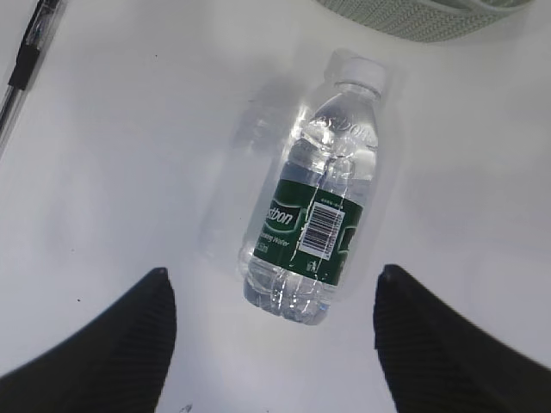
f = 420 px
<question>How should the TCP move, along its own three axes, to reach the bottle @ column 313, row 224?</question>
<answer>Right by 2.7 cm, down by 5.2 cm, forward by 12.5 cm.</answer>
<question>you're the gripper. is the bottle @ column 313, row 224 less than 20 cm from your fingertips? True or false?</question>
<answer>True.</answer>
